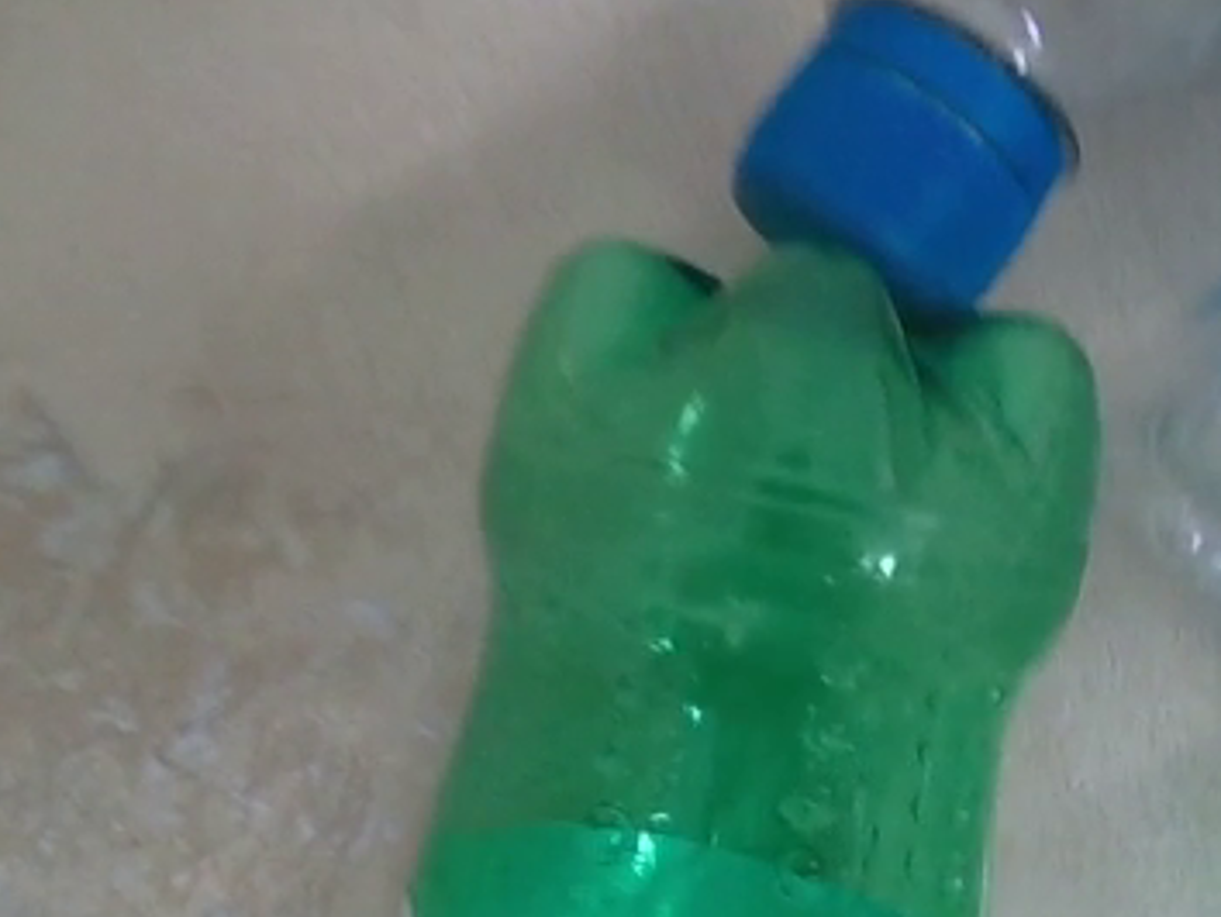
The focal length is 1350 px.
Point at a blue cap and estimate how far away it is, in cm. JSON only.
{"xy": [901, 122], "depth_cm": 12.9}
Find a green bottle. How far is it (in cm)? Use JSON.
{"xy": [708, 898], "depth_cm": 11.8}
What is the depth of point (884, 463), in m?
0.118
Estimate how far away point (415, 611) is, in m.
0.179
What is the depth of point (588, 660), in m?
0.123
